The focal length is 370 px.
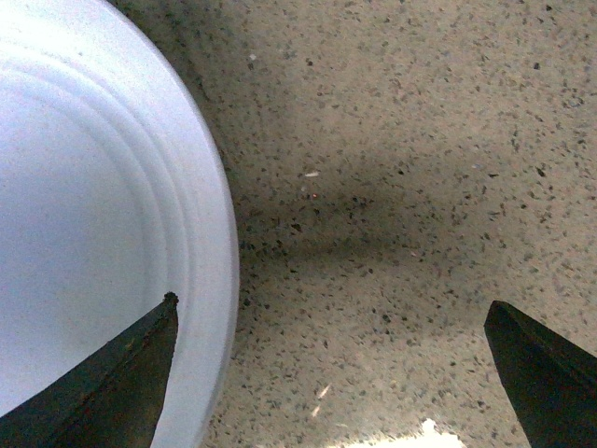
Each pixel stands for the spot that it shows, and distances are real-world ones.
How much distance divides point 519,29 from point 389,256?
11.5 centimetres

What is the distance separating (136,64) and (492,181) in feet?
0.466

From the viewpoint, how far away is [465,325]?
0.145 meters

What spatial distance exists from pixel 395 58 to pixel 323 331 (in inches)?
4.56

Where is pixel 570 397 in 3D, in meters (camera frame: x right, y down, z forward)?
(0.054, 0.034, 0.073)

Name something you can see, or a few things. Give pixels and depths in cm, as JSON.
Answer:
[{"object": "blue plate", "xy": [92, 215], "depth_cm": 13.4}]

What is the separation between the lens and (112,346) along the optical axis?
77 mm

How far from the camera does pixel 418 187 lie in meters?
0.150

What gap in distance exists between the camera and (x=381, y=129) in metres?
0.151

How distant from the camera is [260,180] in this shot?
0.146m

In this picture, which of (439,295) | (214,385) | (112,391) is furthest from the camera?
(439,295)

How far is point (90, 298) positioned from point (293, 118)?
0.335ft

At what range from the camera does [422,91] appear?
0.154 metres

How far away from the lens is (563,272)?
149 millimetres

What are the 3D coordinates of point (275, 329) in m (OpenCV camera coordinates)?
(-0.009, 0.038, 0.142)

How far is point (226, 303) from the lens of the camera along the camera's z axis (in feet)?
0.395

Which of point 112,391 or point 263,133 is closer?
point 112,391

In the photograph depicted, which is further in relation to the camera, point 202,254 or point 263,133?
point 263,133
